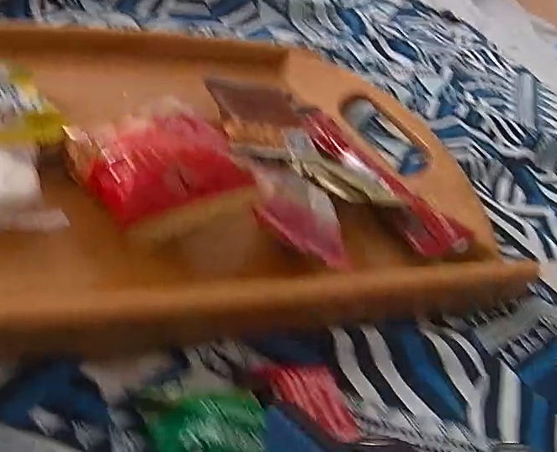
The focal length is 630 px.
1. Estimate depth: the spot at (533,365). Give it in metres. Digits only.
0.283
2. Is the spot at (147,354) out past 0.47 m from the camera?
No
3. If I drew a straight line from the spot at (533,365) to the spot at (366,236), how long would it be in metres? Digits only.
0.106
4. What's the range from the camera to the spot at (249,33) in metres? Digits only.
0.543
